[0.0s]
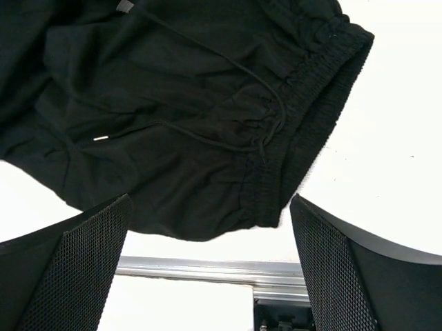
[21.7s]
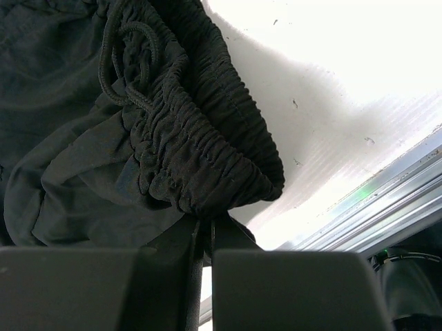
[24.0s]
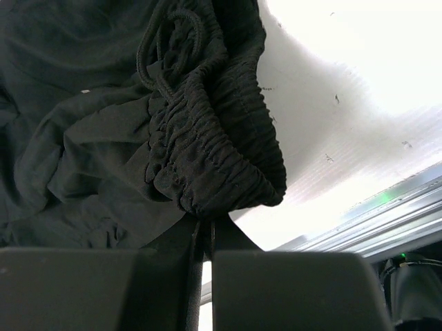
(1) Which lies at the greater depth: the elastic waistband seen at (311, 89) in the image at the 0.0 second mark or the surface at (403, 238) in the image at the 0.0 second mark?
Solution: The surface at (403, 238) in the image at the 0.0 second mark is deeper.
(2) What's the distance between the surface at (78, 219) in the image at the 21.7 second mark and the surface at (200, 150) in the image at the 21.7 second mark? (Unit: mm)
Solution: My estimate is 213 millimeters.
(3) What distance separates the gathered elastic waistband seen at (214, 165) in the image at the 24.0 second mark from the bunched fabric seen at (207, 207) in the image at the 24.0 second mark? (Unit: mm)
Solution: Roughly 18 millimeters in a straight line.
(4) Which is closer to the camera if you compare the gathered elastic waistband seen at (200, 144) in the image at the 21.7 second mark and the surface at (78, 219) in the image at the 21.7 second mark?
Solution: That's the gathered elastic waistband seen at (200, 144) in the image at the 21.7 second mark.
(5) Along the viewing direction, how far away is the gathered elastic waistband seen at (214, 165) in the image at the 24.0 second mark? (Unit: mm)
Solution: Around 119 millimeters.
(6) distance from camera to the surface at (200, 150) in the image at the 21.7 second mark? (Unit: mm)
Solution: Roughly 125 millimeters.
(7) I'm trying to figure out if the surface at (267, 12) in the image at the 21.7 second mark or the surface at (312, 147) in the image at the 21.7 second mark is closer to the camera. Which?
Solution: The surface at (267, 12) in the image at the 21.7 second mark is closer to the camera.
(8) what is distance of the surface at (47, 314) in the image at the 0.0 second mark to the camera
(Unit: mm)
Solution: Roughly 80 millimeters.
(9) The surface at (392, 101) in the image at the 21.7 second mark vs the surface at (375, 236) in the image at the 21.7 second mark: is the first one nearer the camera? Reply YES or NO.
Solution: YES
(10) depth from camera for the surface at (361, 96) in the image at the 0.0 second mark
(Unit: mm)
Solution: 296 millimeters from the camera.
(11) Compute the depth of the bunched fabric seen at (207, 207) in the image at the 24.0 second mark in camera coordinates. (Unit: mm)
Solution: It's about 114 millimeters away.
